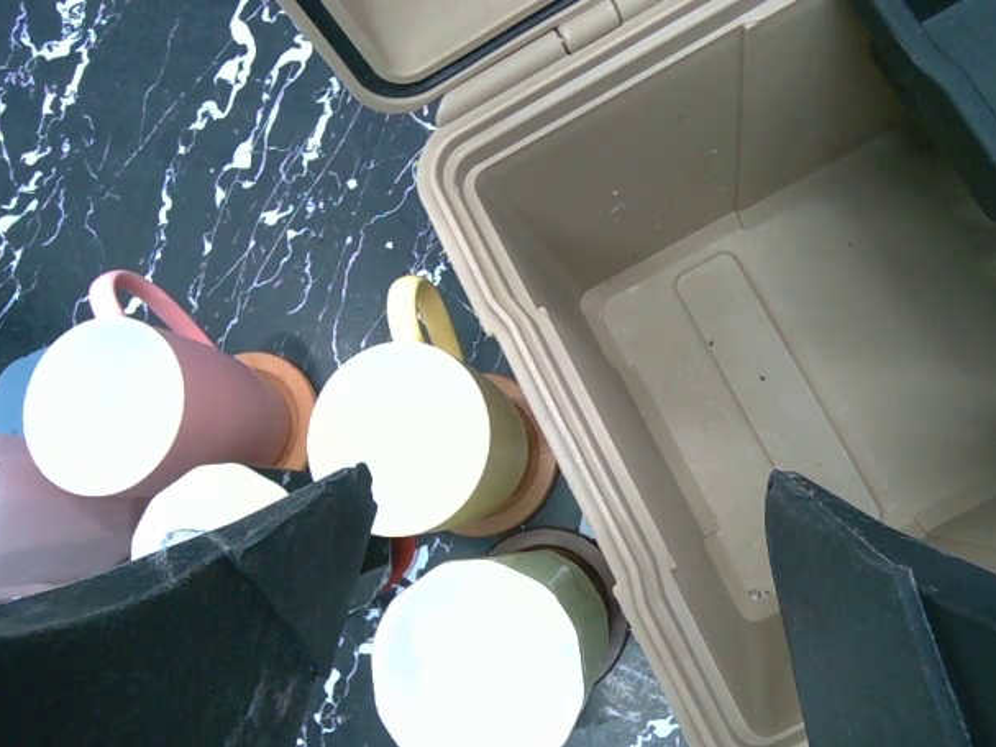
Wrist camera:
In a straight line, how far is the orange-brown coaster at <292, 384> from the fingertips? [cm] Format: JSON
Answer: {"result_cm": 32.0}
